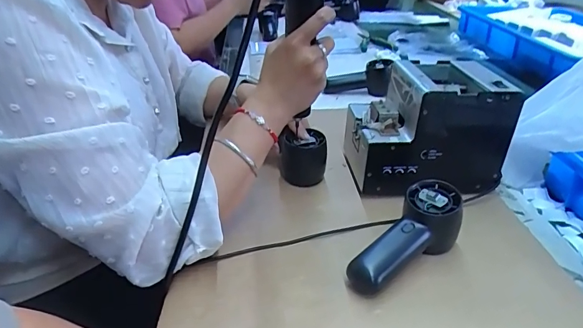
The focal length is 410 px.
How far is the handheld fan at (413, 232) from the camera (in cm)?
43.6
